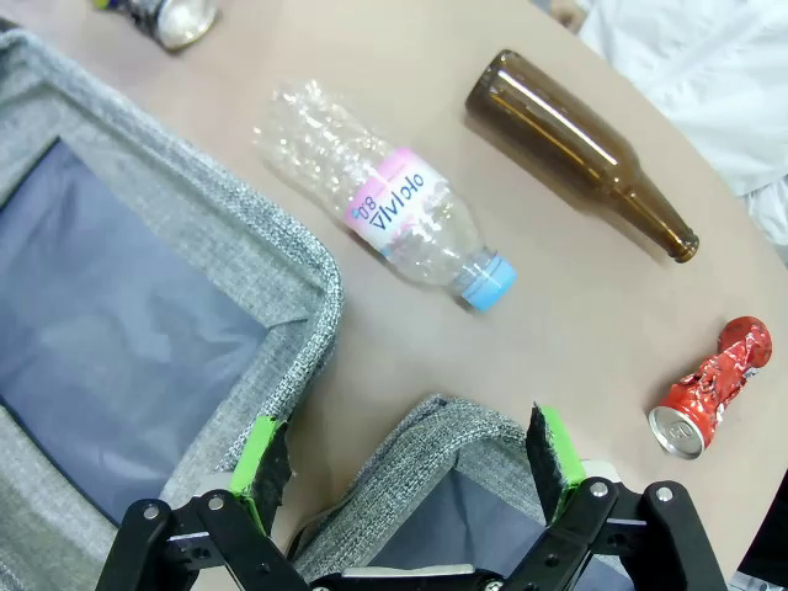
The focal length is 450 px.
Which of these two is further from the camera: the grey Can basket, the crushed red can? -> The crushed red can
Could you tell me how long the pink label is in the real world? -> About 5.6cm
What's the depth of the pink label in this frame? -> About 24.2cm
